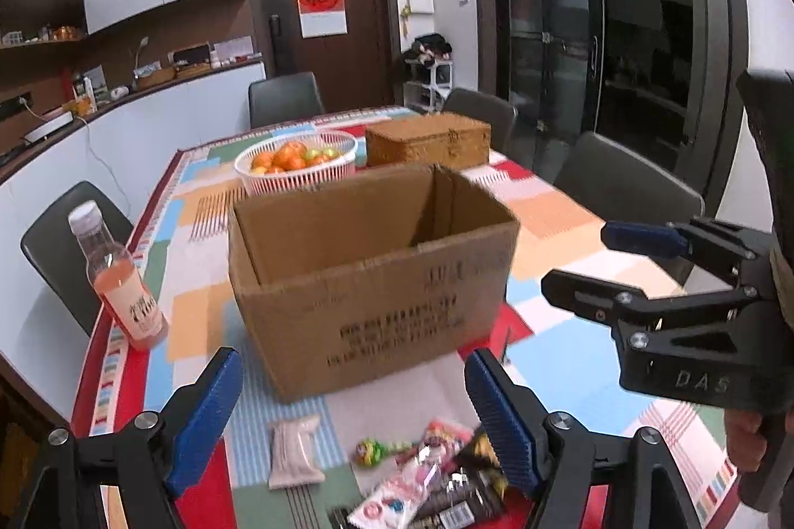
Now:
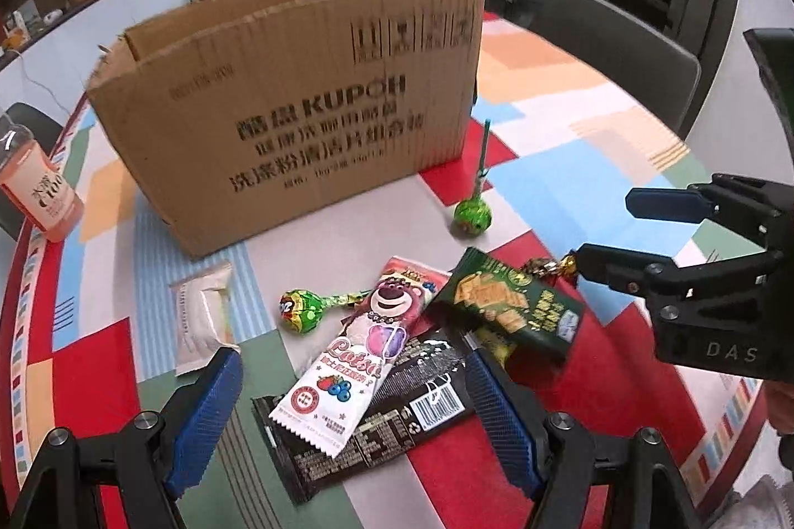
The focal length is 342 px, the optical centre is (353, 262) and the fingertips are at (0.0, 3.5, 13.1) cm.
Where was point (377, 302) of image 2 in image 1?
[423, 451]
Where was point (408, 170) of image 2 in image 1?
[450, 349]
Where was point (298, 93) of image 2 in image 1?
[384, 310]
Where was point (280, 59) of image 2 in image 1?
[377, 292]
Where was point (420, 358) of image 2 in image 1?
[448, 488]
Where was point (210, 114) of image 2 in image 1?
[324, 322]
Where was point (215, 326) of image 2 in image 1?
[307, 458]
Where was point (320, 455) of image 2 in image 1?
out of view
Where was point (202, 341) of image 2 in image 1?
[296, 467]
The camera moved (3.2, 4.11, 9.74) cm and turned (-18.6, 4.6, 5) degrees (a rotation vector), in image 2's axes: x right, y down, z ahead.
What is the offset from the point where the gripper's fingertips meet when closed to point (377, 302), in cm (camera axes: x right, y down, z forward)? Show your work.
Same point in image 1: (423, 451)
Lens distortion: too large to triangulate
Estimated depth: about 18.8 cm
Right of the camera = (x - centre x) * depth / focal length = (377 - 353) * 18.8 / 342 = 1.3 cm
Down from the camera = (y - centre y) * depth / focal length = (302 - 262) * 18.8 / 342 = 2.2 cm
From the fingertips = (right, down, depth) - fingertips = (1.3, 2.2, 18.8) - (0.0, 3.5, 13.1) = (1.3, -1.3, 5.7) cm
Would closing now pinch that exact spot? no
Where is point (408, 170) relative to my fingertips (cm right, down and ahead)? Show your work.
Same point in image 1: (450, 349)
Lens distortion: too large to triangulate
Estimated depth: about 25.4 cm
Right of the camera: about 4.2 cm
Down from the camera: about -7.1 cm
From the fingertips = (right, down, depth) - fingertips = (4.2, -7.1, 25.4) - (0.0, 3.5, 13.1) = (4.2, -10.6, 12.3) cm
Would closing now pinch that exact spot? no
